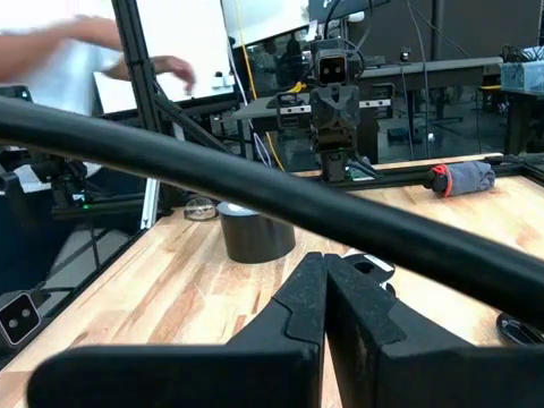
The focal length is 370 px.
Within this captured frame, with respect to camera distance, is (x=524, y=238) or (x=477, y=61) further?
(x=477, y=61)

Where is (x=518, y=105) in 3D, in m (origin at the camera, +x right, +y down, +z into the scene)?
(1.475, -0.587, 2.109)

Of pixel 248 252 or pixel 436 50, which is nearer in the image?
pixel 248 252

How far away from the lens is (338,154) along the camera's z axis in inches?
28.72

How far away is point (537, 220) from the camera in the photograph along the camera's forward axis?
0.514 metres

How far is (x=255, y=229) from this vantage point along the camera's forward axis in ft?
1.627

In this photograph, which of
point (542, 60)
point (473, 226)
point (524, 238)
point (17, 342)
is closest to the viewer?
point (17, 342)

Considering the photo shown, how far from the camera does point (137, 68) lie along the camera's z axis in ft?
2.343

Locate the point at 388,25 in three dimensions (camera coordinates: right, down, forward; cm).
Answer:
(46.7, -71.6, 144.4)

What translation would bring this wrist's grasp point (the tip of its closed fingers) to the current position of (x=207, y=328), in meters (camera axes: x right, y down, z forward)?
(-0.084, 0.113, 0.285)

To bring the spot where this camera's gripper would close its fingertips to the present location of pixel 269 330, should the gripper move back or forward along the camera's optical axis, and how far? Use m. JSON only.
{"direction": "back", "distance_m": 0.047}

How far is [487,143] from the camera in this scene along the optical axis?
3302mm

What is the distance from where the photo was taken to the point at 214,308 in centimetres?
42.6

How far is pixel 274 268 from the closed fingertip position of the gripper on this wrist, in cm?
39.2

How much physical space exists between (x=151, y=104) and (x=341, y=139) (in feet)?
1.254

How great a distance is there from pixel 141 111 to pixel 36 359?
19.42 inches

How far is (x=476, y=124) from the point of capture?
140.64 inches

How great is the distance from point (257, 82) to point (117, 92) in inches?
43.57

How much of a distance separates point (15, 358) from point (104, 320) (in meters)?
0.088

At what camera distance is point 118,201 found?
852 millimetres

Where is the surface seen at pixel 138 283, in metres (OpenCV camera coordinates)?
(-0.181, 0.109, 0.508)

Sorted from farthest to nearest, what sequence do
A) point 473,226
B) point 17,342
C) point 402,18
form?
point 402,18 > point 473,226 > point 17,342

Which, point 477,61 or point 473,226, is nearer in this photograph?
point 473,226

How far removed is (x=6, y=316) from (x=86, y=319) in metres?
0.079

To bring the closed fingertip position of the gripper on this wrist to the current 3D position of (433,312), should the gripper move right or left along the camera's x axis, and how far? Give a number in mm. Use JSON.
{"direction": "right", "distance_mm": 148}

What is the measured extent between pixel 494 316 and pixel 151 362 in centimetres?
39.2

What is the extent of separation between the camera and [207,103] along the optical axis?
3118mm
